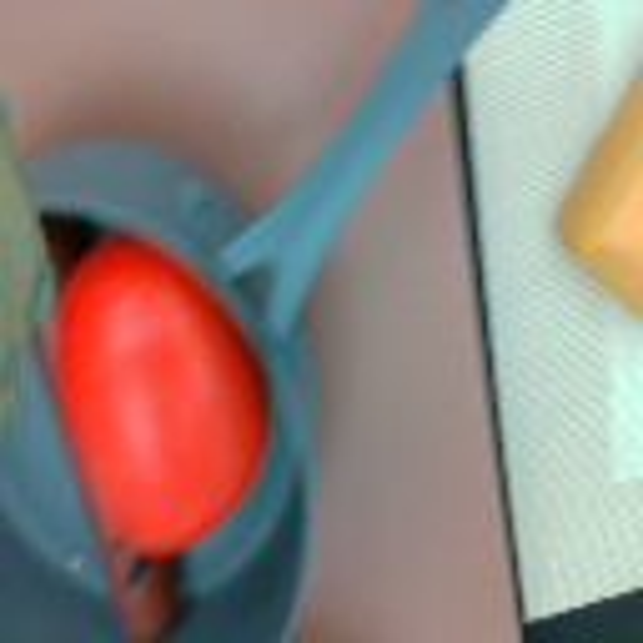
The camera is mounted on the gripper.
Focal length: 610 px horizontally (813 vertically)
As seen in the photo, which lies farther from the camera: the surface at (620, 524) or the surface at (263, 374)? The farther one is the surface at (620, 524).
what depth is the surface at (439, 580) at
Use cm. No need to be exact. It's 25 centimetres away.
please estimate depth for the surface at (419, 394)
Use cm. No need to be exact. The depth is 23 centimetres.
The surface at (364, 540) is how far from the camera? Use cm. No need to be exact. 25 centimetres or so.
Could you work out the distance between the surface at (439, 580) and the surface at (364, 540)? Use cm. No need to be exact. Roughly 3 centimetres in a straight line.
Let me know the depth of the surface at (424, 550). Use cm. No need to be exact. About 25 centimetres from the camera.
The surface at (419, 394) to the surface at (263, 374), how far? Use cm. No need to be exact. 6 centimetres
